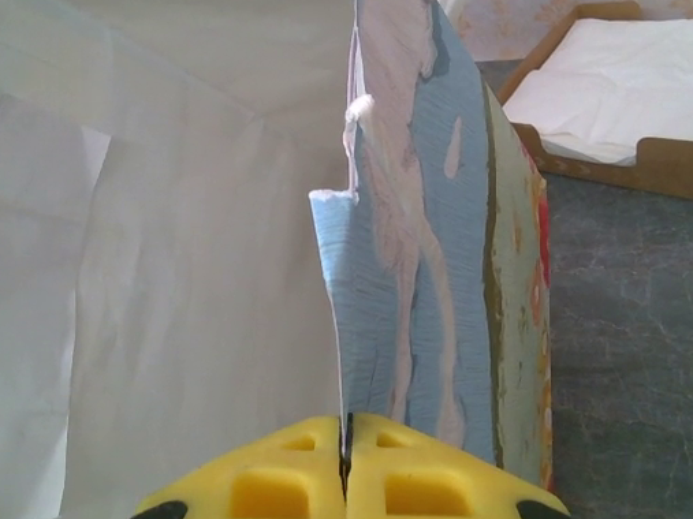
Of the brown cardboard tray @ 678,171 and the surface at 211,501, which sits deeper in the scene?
brown cardboard tray @ 678,171
